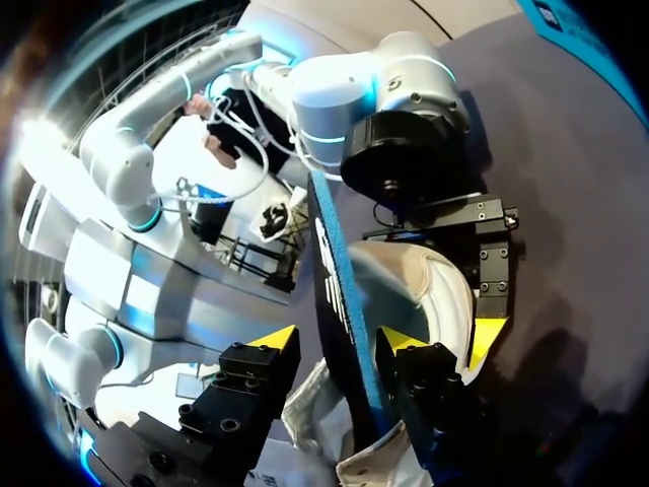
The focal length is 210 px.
Please compare the surface at [291, 319] and the surface at [189, 169] and say which is nearer to the camera. surface at [291, 319]
i need the depth for the surface at [362, 227]
Answer in millimeters. 321
Estimate how far from the lens the surface at [443, 216] is. Answer in millimeters. 129
